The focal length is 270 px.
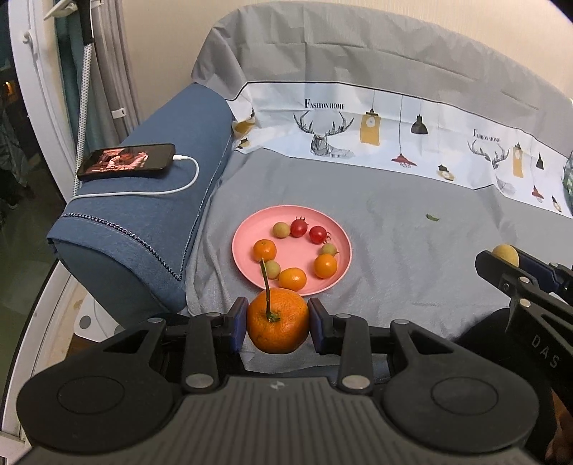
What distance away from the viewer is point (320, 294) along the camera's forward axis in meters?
0.409

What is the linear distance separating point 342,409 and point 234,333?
59 mm

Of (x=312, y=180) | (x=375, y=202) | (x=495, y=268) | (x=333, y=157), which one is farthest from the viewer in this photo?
(x=333, y=157)

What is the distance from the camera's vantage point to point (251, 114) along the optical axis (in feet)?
2.278

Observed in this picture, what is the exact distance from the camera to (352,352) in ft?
0.247

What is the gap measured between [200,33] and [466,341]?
1.173 metres

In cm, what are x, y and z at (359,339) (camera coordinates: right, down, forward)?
(2.7, 3.4, 8.4)

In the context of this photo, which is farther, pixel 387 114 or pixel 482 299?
pixel 387 114

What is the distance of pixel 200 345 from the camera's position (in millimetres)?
78

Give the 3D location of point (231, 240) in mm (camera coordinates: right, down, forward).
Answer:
(-83, 2, 457)

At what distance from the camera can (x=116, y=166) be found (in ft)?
1.121

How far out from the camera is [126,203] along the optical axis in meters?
0.313

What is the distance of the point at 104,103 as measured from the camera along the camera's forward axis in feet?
2.198

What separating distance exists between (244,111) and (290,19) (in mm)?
334

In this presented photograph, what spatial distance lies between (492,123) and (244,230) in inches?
37.43

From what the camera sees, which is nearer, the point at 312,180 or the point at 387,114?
the point at 312,180

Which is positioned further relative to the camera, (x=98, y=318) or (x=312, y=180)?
(x=98, y=318)

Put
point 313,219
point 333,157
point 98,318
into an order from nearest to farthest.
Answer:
point 313,219
point 333,157
point 98,318

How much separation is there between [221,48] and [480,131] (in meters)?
0.907

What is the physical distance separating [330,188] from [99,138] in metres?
0.786

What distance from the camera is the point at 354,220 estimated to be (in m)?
0.534

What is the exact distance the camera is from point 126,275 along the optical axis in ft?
0.936

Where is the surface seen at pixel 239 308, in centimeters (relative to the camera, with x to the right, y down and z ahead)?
(-1.9, 3.3, 12.4)
